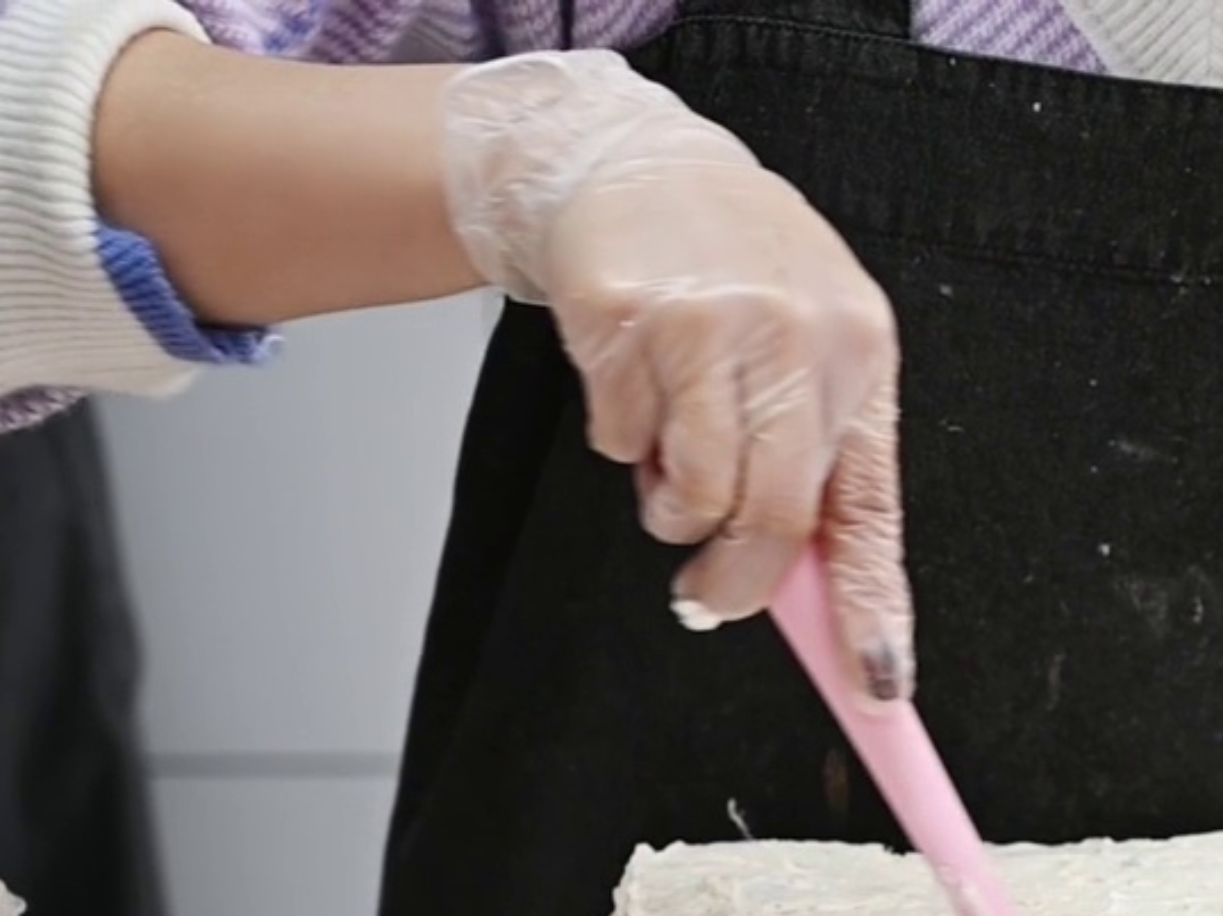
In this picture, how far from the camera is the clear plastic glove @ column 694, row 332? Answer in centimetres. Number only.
120
